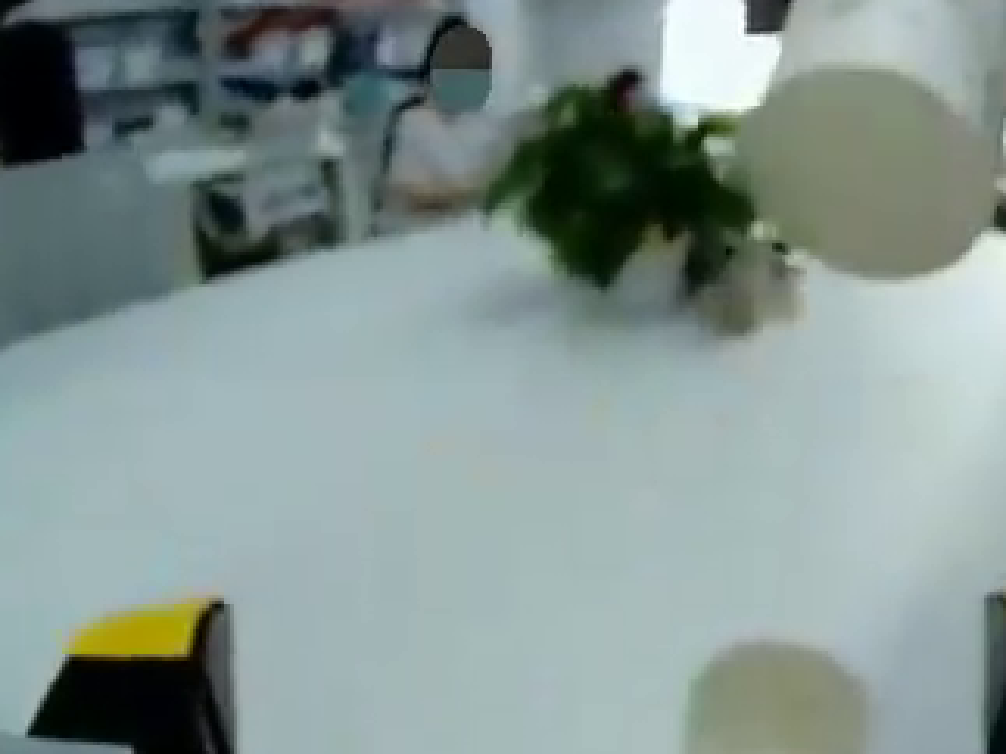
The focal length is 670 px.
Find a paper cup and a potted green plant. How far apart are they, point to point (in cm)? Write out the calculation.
Paper cup: pixel (873, 135), depth ≈ 11.5 cm
Potted green plant: pixel (624, 188), depth ≈ 75.9 cm
Difference in the image plane ≈ 12.2 cm
Depth difference = 75.9 - 11.5 = 64.4 cm
Distance = √(difference in the image plane² + depth difference²) = √(12.2² + 64.4²) = 65.5 cm
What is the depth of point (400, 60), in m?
5.612
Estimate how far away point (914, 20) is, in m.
0.112
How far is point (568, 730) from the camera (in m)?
0.314
